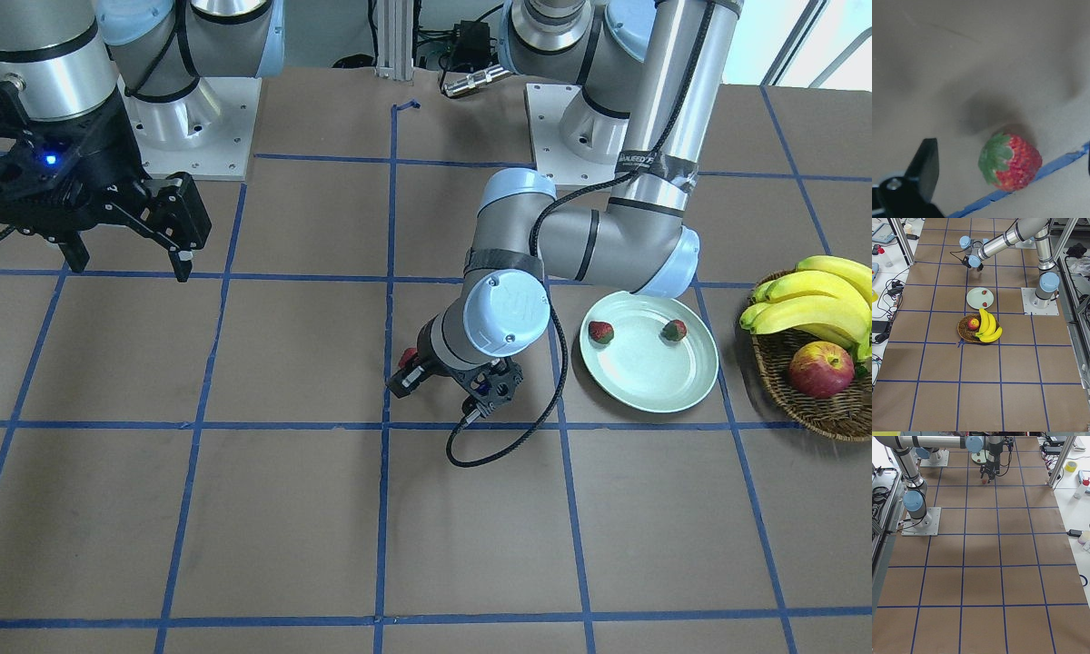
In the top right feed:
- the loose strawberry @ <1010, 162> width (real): 0.032m
